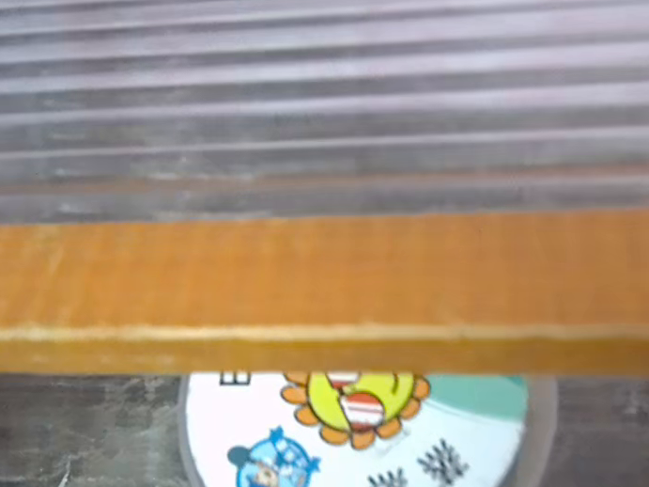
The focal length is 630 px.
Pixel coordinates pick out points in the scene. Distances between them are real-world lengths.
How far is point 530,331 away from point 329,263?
0.028 meters

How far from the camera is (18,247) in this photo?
9.7cm

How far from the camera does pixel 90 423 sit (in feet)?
0.843

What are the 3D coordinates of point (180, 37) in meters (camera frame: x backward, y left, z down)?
(-0.135, 0.028, -0.037)

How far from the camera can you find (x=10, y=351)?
3.48 inches

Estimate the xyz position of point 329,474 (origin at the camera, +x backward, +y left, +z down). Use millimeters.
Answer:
(-125, -1, 45)

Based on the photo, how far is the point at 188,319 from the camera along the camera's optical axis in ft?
0.276

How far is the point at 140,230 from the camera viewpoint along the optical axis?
96mm

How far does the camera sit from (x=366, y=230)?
90 mm

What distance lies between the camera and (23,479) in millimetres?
244

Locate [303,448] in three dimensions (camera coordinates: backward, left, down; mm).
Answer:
(-130, 4, 41)

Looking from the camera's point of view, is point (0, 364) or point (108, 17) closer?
point (0, 364)

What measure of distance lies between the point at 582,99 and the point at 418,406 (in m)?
0.064

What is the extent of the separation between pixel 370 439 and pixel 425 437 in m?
0.012

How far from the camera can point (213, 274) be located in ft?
0.291

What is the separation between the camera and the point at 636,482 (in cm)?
21.0

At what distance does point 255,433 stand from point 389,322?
66mm

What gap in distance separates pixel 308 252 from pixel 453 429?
6.0 centimetres

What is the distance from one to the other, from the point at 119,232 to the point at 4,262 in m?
0.017
